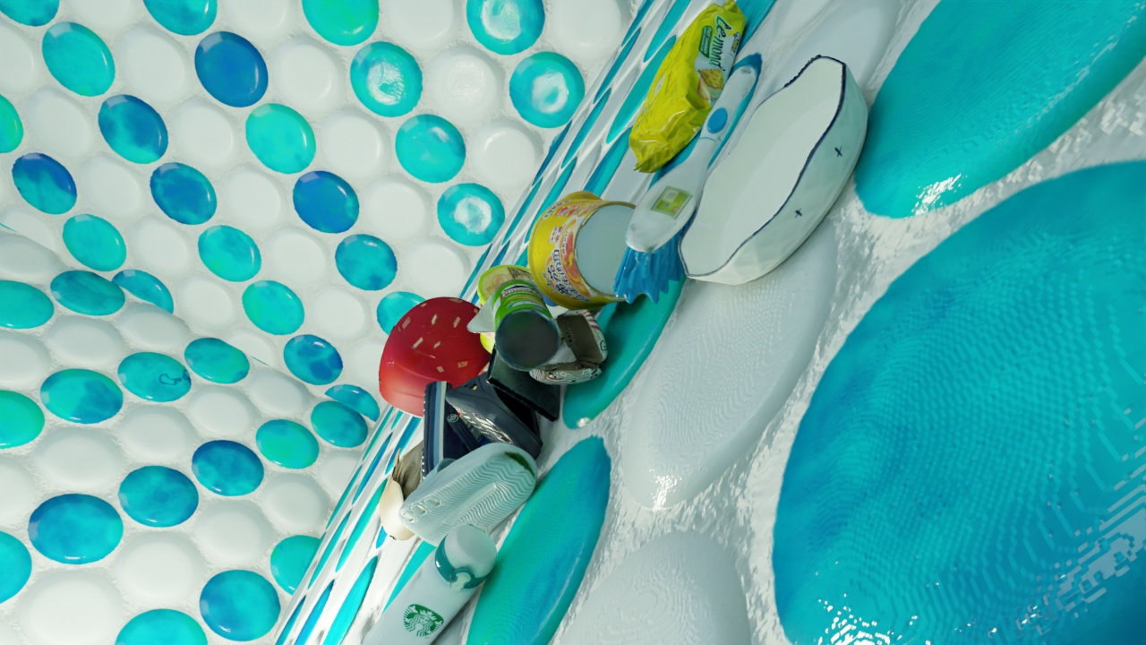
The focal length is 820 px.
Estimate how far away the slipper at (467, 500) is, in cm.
96.0
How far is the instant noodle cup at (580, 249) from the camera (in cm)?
93.2
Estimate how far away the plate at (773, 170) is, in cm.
67.0
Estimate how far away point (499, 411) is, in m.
0.99
